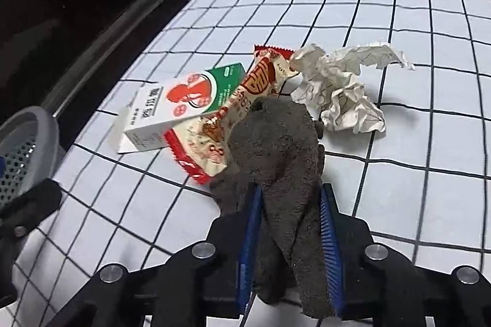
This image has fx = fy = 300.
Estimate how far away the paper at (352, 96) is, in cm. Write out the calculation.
Actual span ≈ 5.3 cm
Opposite edges: (352, 47), (353, 132)
Apparent span = sqrt((353 - 352)^2 + (132 - 47)^2) = 85 px
Distance = focal length * actual span / apparent span = 300 * 5.3 / 85 = 18.7 cm
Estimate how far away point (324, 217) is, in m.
0.10
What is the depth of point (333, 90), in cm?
18.5
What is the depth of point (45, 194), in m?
0.12
